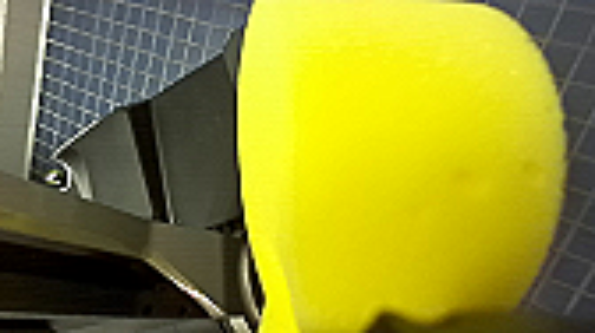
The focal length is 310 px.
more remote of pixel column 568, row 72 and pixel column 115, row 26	pixel column 115, row 26
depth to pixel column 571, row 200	49 cm
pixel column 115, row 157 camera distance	49 cm
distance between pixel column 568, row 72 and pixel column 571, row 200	20 cm
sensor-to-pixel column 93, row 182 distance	51 cm
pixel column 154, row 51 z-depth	79 cm
